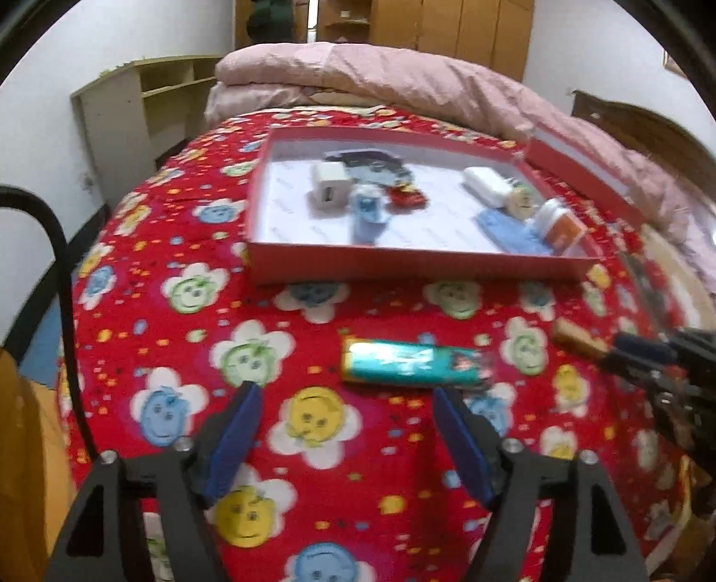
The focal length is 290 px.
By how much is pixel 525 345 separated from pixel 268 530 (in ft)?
0.562

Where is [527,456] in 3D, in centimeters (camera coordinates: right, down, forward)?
(5.1, 4.7, 6.3)

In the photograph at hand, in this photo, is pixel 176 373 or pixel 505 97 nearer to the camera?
pixel 176 373

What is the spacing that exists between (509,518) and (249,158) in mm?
323

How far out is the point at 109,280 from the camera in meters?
0.143

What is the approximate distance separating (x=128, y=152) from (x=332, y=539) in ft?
4.693

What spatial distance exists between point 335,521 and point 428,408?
68 millimetres

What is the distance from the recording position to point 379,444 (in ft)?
0.373

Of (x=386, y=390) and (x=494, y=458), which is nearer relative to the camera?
(x=494, y=458)

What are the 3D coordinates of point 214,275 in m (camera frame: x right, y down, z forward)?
(-0.086, -0.010, 0.158)

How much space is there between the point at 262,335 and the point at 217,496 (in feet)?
0.294

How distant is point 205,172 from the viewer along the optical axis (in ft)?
0.769

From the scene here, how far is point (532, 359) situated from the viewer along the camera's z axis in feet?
0.491

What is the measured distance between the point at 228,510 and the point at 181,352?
8.1cm

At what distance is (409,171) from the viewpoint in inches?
9.67

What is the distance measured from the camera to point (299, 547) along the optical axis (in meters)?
0.079

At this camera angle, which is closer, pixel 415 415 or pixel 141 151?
pixel 415 415

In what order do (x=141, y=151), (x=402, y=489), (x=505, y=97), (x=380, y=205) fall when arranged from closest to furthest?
(x=402, y=489), (x=380, y=205), (x=505, y=97), (x=141, y=151)

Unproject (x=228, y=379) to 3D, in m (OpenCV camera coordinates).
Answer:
(-0.061, 0.042, 0.122)

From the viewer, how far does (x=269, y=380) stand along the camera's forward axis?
12.6 centimetres

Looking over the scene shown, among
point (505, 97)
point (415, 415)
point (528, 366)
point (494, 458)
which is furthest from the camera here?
point (505, 97)

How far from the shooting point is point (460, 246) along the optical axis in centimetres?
20.0

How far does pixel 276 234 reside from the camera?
182 mm
